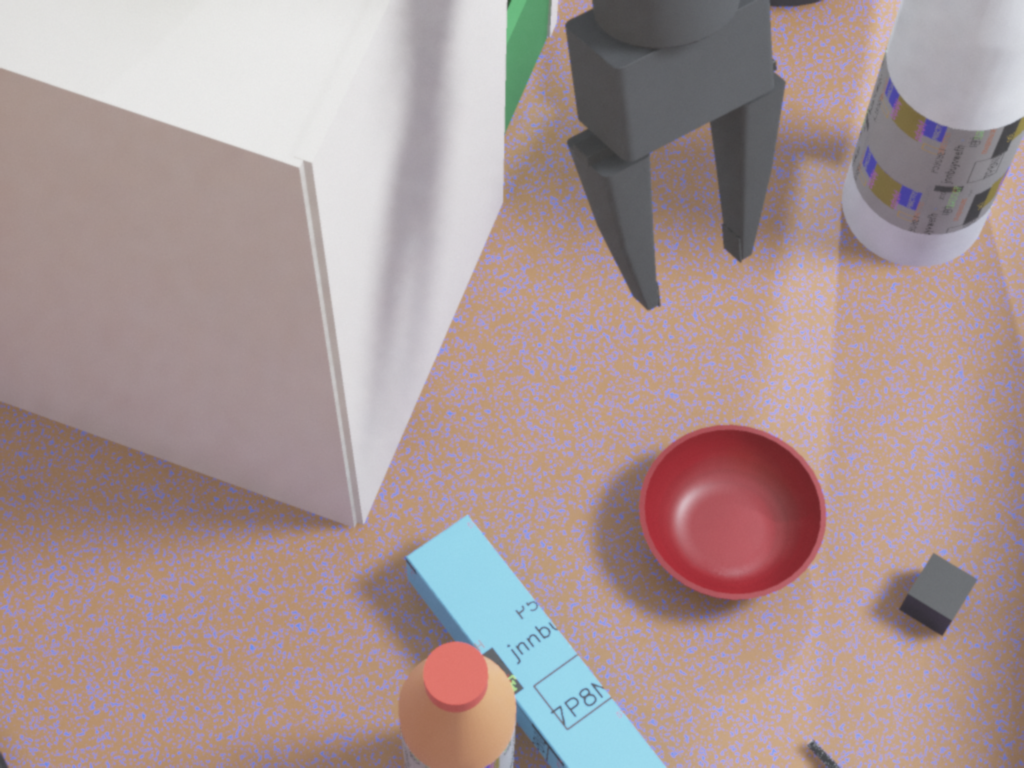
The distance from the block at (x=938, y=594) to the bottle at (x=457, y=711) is 316 mm.
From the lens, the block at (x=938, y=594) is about 1145 mm away.
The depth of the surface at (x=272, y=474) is 1157 mm.
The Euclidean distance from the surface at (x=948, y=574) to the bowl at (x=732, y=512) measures 125 mm.
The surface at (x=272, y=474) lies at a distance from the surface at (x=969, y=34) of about 441 mm.
